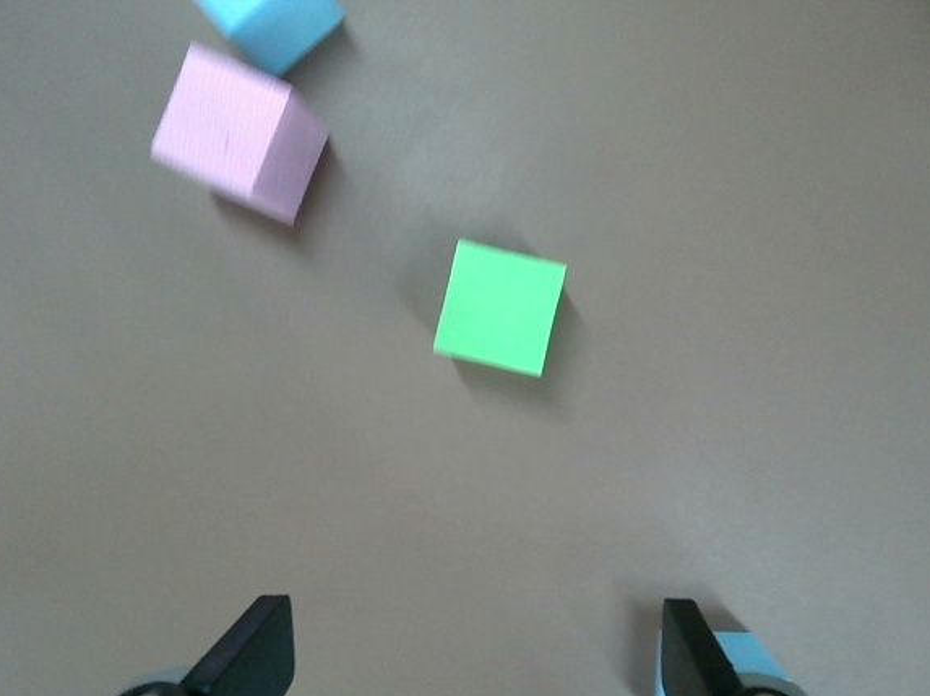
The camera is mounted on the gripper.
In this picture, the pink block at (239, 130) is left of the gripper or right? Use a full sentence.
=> Relative to the gripper, the pink block at (239, 130) is on the left.
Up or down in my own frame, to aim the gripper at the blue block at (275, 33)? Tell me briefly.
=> You'd move up.
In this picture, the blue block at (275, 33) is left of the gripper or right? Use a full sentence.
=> Relative to the gripper, the blue block at (275, 33) is on the left.
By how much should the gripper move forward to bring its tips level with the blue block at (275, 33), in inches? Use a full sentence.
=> The remaining forward travel before the fingers are even with the blue block at (275, 33) is 8.6 in.
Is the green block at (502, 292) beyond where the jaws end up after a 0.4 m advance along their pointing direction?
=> No.
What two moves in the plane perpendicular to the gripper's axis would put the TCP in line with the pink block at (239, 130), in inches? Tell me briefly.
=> Go 5.5 in to the left and 7.5 in up.
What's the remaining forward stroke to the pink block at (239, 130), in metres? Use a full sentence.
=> Along the gripper's pointing direction, the pink block at (239, 130) lies ahead of the fingertips by 0.189 m.
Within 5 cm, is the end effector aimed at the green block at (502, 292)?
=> No.
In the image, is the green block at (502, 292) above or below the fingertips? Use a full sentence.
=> In the image, the green block at (502, 292) is above the fingertips.
